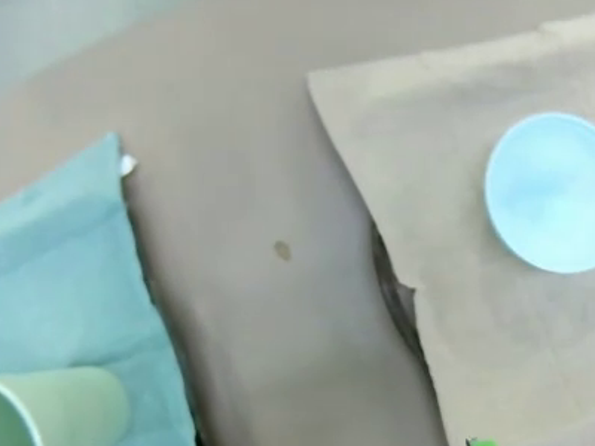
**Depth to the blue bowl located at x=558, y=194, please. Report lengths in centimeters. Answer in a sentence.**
The camera is separated from the blue bowl located at x=558, y=194 by 36.8 cm.

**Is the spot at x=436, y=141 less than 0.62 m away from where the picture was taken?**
yes

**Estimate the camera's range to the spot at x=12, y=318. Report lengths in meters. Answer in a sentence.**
The camera sees the spot at x=12, y=318 at a depth of 0.385 m.

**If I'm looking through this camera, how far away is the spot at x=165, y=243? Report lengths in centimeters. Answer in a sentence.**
In camera coordinates, the spot at x=165, y=243 has a depth of 41.4 cm.

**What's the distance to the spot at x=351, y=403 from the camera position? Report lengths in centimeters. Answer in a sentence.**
Measured from the camera, the spot at x=351, y=403 is 40.3 cm away.

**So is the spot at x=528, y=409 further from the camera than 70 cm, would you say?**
no

